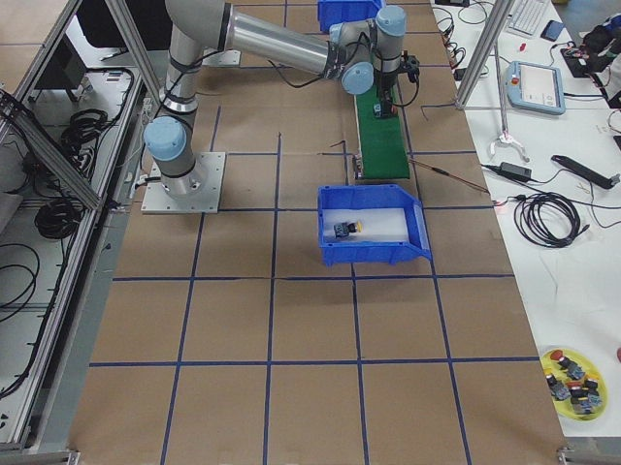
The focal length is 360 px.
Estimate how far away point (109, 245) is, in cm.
201.3
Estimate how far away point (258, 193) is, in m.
1.215
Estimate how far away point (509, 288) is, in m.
1.038
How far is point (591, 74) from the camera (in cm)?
160.3
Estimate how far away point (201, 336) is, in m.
0.980
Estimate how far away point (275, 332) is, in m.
0.984
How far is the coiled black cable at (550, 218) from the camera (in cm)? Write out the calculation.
Edge pixels: (528, 195), (571, 242)
Actual size ≈ 20.5 cm
Apparent size = sqrt((571 - 528)^2 + (242 - 195)^2) = 64 px
Distance = focal length * actual size / apparent size = 360 * 20.5 / 64 = 115.3 cm
